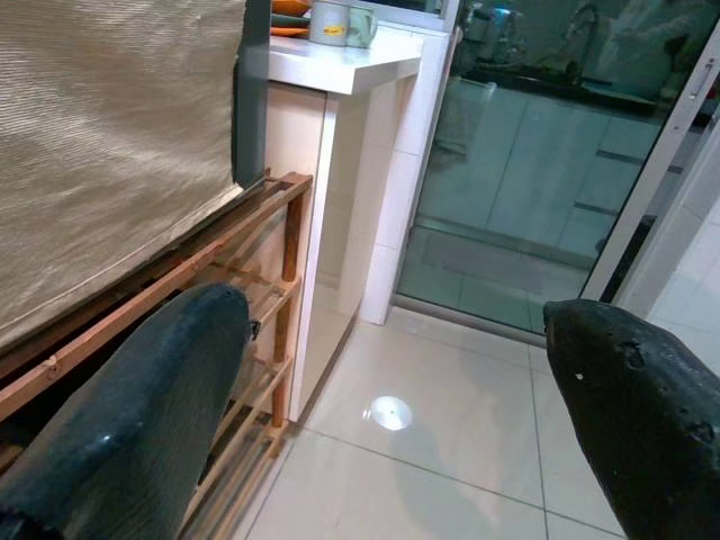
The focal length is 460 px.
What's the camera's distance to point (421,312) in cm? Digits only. 138.8
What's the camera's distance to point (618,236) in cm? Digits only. 116.2
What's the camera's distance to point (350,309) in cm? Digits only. 110.8
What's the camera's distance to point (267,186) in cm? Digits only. 61.3
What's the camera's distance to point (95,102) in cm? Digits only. 28.2
